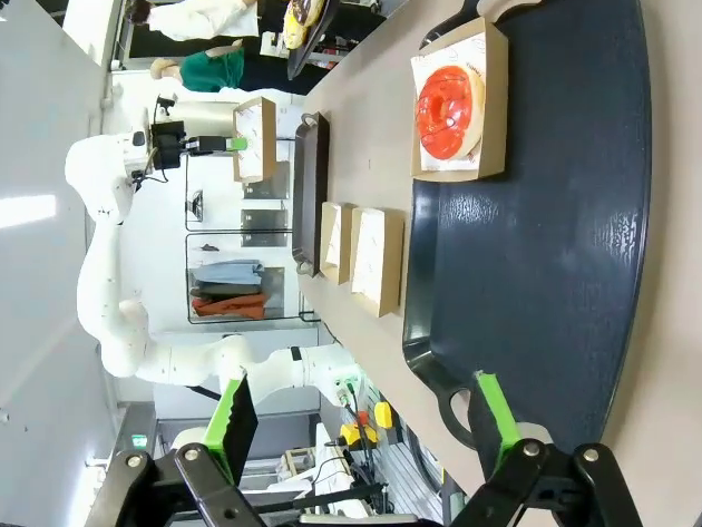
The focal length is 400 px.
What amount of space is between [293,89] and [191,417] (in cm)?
387.0

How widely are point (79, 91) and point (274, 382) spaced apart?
4.039 m

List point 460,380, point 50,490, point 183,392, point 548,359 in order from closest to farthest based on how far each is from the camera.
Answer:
point 548,359 < point 460,380 < point 50,490 < point 183,392

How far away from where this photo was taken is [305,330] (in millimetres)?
4857

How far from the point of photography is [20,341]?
2.196 m

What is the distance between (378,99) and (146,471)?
62.6 centimetres

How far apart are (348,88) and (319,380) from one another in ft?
2.481

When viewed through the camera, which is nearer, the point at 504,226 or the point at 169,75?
the point at 504,226

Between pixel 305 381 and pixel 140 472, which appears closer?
pixel 140 472

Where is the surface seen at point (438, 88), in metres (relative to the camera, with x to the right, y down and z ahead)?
(0.084, -0.168, 0.358)

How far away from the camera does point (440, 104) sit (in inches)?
14.18

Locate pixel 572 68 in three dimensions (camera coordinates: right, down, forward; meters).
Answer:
(0.163, -0.145, 0.243)

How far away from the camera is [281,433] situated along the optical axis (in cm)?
456.4

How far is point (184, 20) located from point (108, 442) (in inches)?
169.50

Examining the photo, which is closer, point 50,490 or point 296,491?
point 296,491

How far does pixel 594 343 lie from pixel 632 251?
70 millimetres

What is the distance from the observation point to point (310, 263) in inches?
41.26

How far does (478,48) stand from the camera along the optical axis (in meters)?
0.304

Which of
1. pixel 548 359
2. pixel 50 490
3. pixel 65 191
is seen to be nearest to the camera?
pixel 548 359

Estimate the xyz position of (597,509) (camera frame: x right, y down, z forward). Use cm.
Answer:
(5.5, 5.4, 6.6)

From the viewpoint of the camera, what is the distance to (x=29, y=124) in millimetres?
2311

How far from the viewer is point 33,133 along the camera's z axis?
7.896ft

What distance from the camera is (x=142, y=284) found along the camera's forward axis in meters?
4.292
